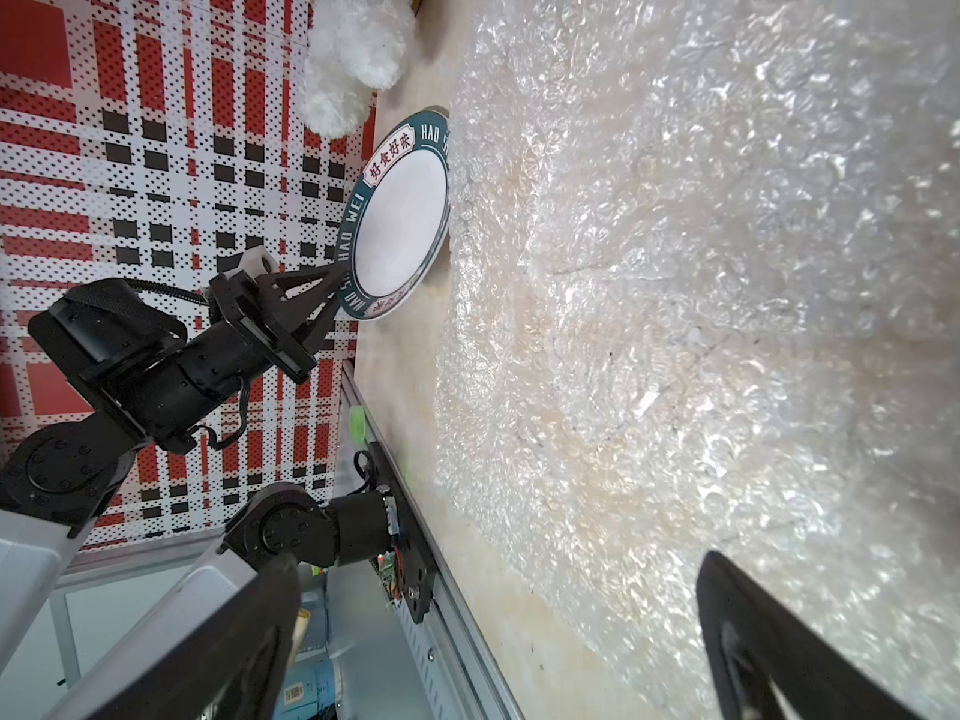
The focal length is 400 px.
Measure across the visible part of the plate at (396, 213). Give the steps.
Physical span ≈ 19.2 cm
Edge pixels: (349, 314), (446, 118)
Span in pixels = √((446 − 349)² + (314 − 118)²) = 219 px
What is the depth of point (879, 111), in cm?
10.6
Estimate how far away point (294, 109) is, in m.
0.546
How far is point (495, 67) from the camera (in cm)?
27.1
